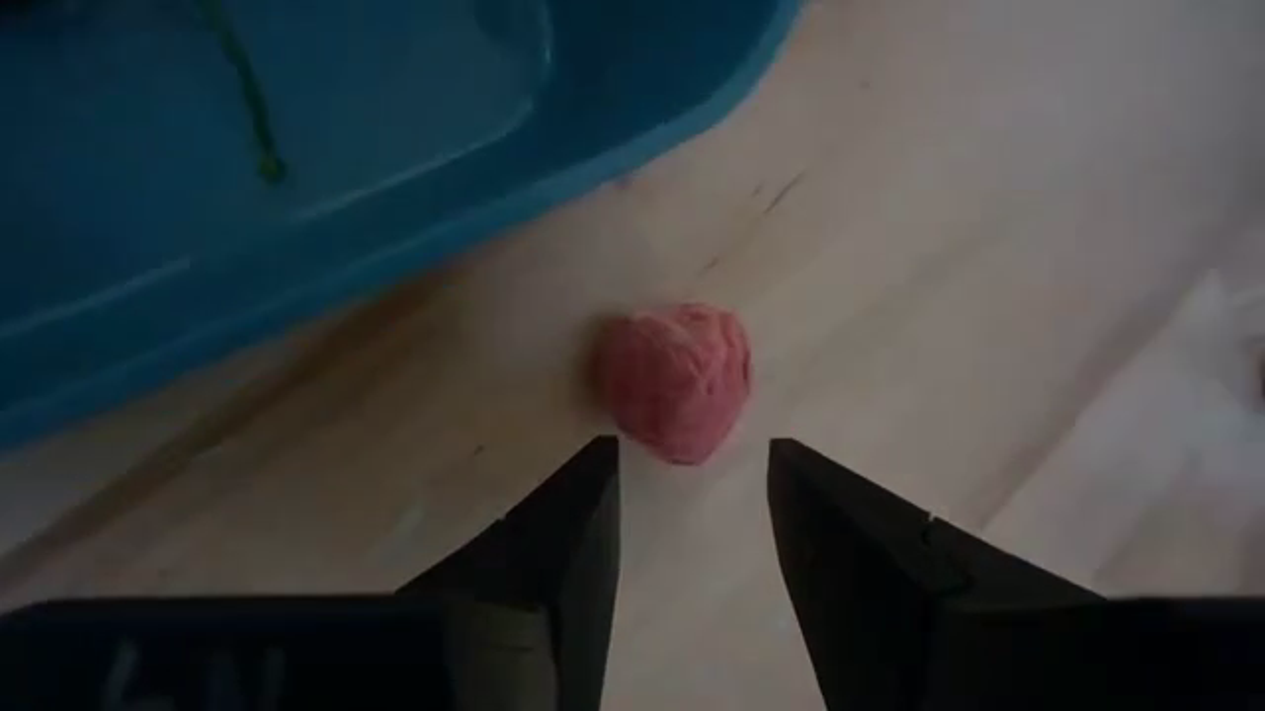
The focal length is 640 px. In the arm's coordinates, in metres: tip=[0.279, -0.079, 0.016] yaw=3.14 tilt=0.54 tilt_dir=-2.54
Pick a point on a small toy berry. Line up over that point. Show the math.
Small toy berry: pixel (678, 380)
Where the gripper would land: (674, 464)
Offset right in the image ≈ -0.001 m
Offset up in the image ≈ 0.016 m
Image right, in the arm's axes = (cos(yaw), sin(yaw)) = (cos(3.14), sin(3.14)) = (-1.000, 0.002)
Image up, in the arm's axes = (-sin(yaw), cos(yaw)) = (-0.002, -1.000)
Move = offset right × image right + offset up × image up = -0.001 × (-1.000, 0.002) + 0.016 × (-0.002, -1.000) = (0.001, -0.016) m
New position = tip + move = (0.279, -0.079) + (0.001, -0.016) = (0.280, -0.095) m
Distance to move = √(0.001² + (-0.016)²) = 0.016 m
Lined up already (within 0.02 m)? 0.016 < 0.02, so yes
